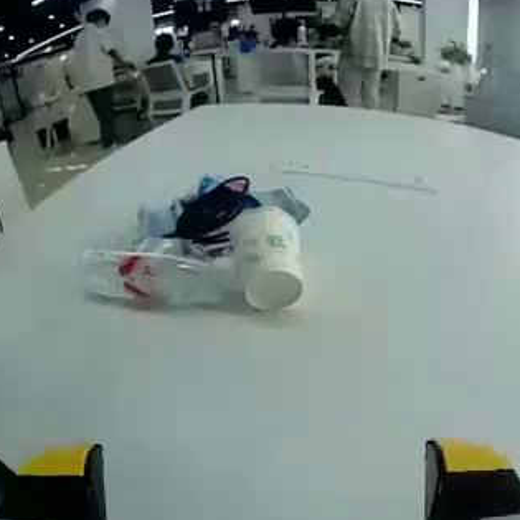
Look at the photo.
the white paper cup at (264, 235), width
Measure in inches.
About 2.2 inches, judging by the image.
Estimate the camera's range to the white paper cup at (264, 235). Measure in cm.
Its depth is about 32.0 centimeters.
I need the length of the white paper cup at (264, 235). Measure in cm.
Roughly 10.0 centimeters.
